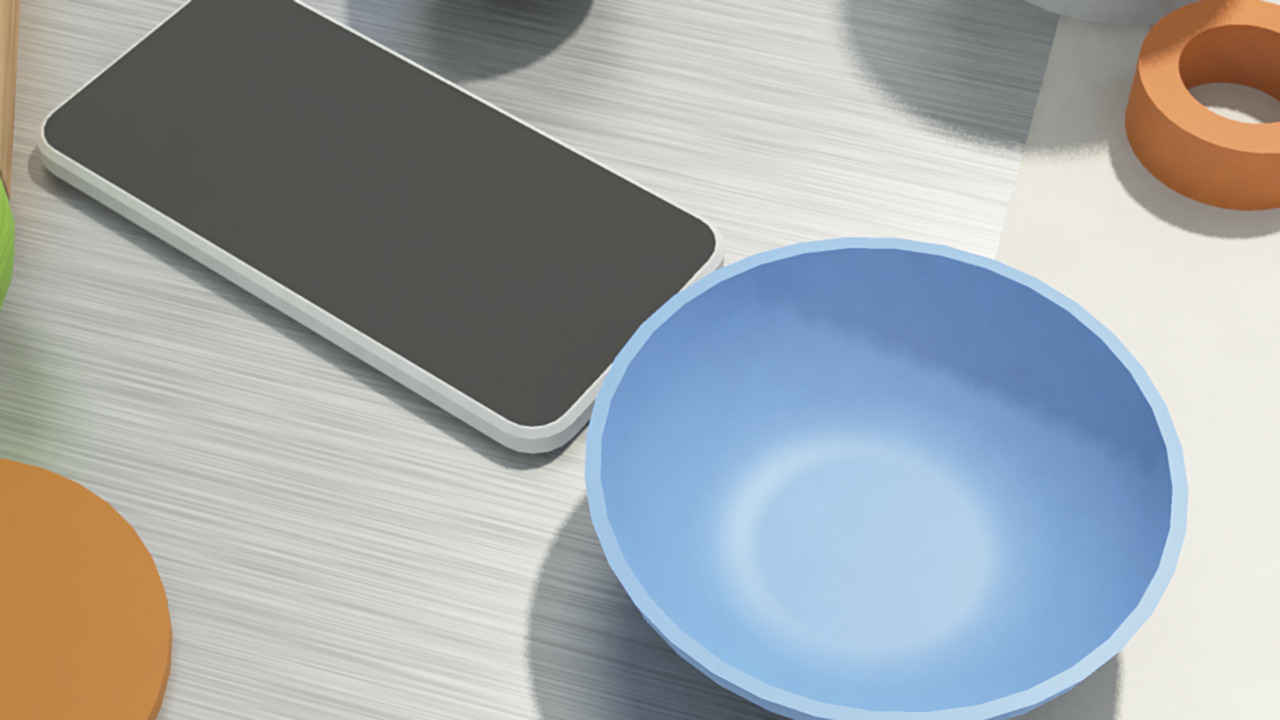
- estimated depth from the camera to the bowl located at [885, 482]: 18.9 in
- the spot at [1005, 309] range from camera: 18.8 in
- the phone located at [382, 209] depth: 20.4 in
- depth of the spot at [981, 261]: 18.8 in
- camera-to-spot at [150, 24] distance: 22.3 in
